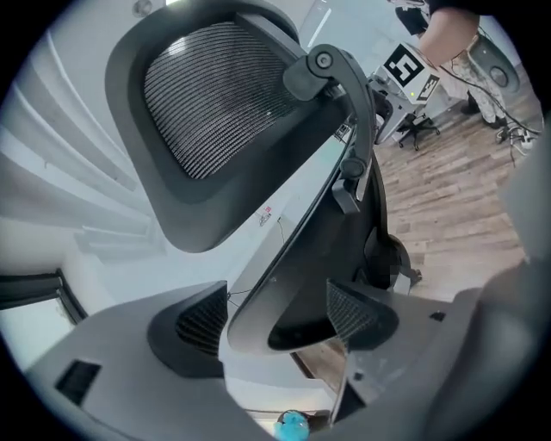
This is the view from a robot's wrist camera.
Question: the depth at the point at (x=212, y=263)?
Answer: ~1266 millimeters

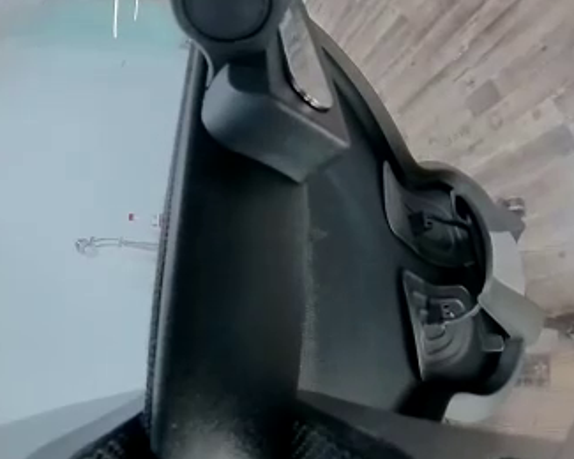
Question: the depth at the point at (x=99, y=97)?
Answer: ~1316 millimeters

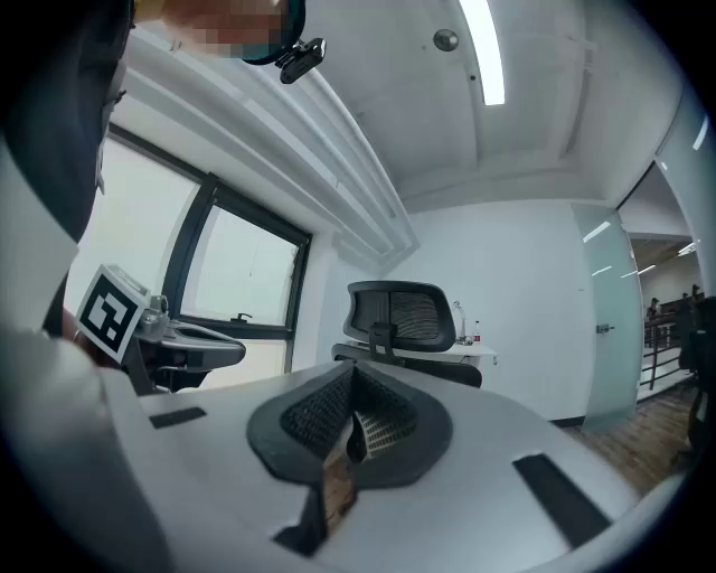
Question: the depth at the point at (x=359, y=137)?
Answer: ~783 millimeters

